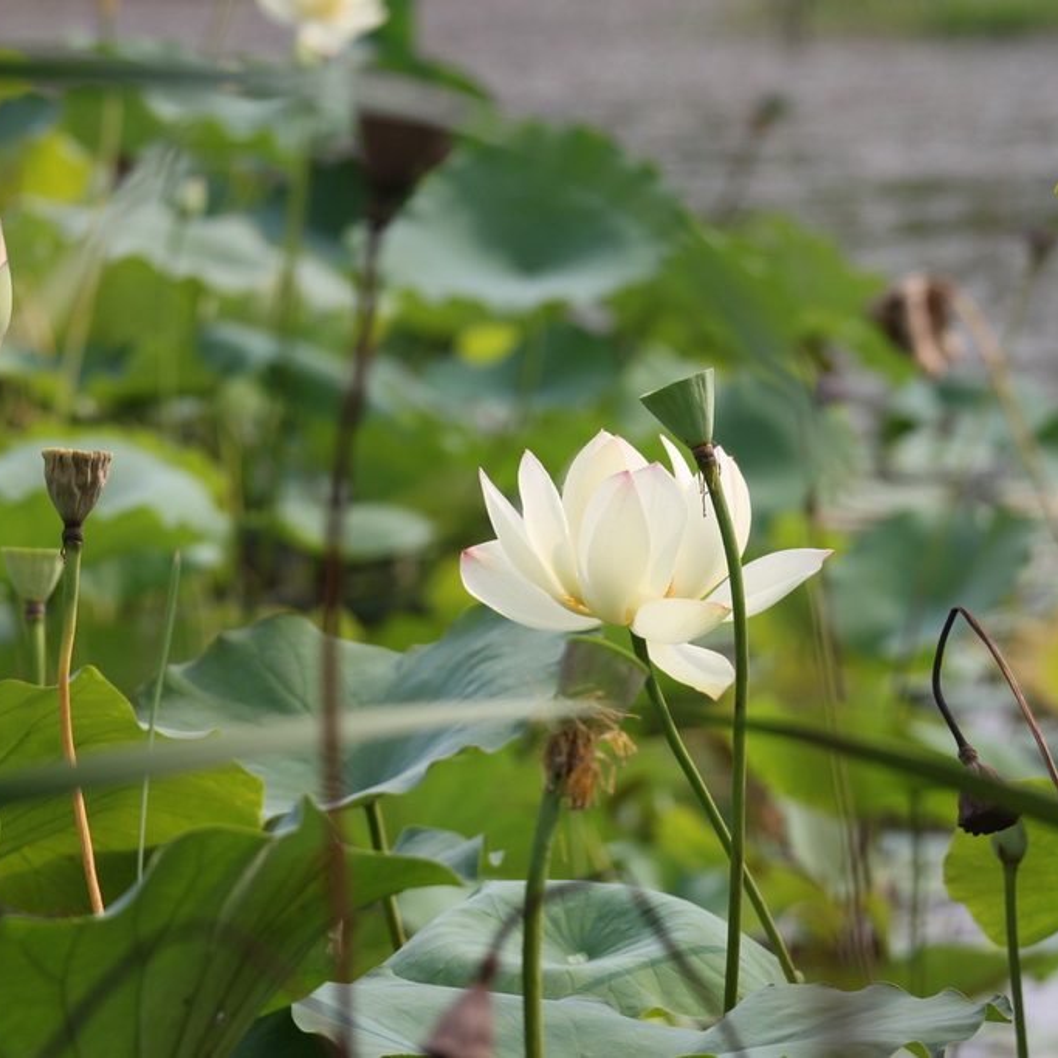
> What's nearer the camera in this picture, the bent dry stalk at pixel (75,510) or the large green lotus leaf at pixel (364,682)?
the bent dry stalk
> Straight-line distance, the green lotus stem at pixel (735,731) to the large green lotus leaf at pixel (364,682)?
roughly 1.8 feet
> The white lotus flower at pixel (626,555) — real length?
roughly 0.7 feet
